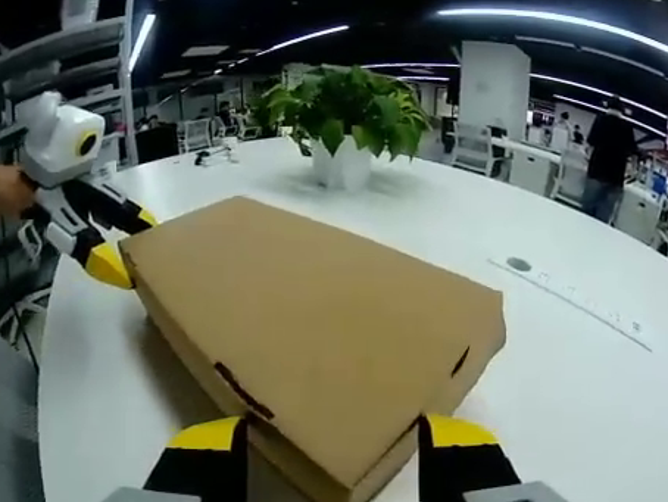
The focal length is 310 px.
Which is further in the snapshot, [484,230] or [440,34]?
[440,34]

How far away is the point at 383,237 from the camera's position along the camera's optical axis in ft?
1.552

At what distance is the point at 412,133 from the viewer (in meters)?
0.633

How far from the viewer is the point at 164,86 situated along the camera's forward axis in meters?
5.284

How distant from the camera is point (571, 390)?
7.78 inches

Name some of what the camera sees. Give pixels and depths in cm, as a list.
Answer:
- potted plant [343,114]: 60.0 cm

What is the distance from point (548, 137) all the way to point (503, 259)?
5.345 metres

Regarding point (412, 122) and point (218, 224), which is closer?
point (218, 224)

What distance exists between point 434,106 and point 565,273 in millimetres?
6290

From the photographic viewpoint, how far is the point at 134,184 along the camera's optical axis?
36.53 inches

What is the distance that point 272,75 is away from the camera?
19.607ft

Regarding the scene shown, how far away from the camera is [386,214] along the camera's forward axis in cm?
57.1

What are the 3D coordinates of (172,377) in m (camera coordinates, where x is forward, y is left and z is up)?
(0.221, 0.137, -0.104)

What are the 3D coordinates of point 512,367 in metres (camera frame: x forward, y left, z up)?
(0.232, -0.163, -0.100)

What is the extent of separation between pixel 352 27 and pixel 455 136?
321.3cm

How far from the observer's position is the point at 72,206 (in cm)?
21.9

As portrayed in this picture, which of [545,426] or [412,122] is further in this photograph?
[412,122]

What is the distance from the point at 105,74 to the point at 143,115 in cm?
330.8
